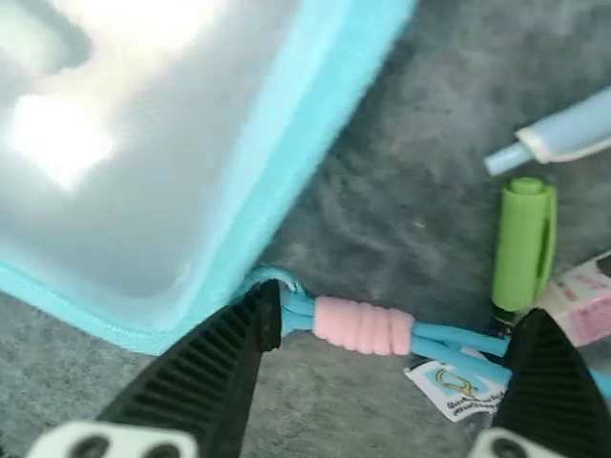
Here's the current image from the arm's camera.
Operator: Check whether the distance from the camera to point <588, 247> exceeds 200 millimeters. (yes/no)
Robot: no
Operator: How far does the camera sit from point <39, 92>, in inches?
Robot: 4.5 inches
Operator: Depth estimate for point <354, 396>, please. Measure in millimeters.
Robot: 163 millimeters
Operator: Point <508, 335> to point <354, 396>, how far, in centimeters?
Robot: 6.0 centimeters
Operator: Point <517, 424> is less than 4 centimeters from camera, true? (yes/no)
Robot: no
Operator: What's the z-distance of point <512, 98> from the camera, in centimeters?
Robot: 11.2 centimeters
